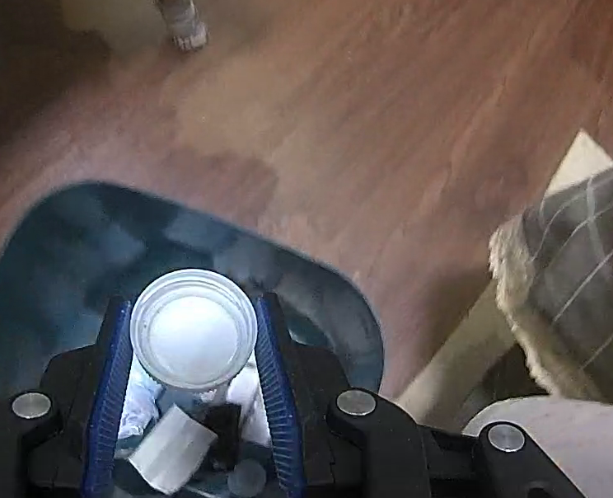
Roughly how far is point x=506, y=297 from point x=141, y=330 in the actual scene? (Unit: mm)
274 mm

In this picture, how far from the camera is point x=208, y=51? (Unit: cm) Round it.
63 cm

